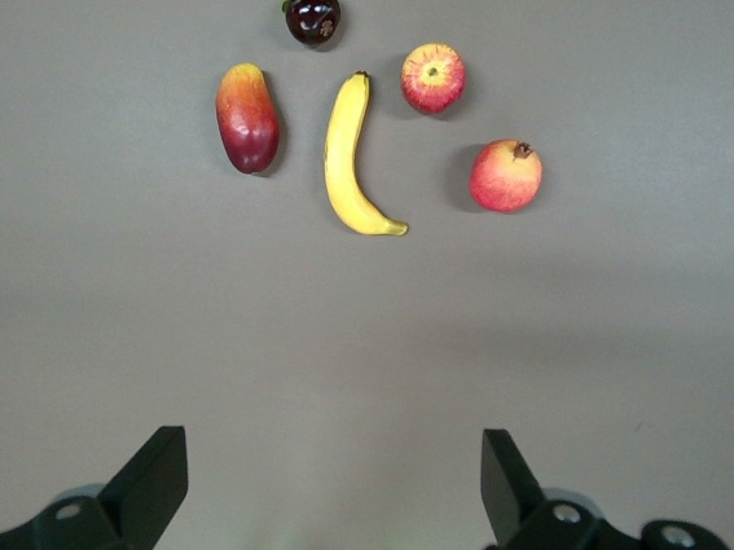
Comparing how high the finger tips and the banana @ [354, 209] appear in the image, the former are lower.
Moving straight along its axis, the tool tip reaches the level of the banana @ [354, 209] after 42.6 cm.
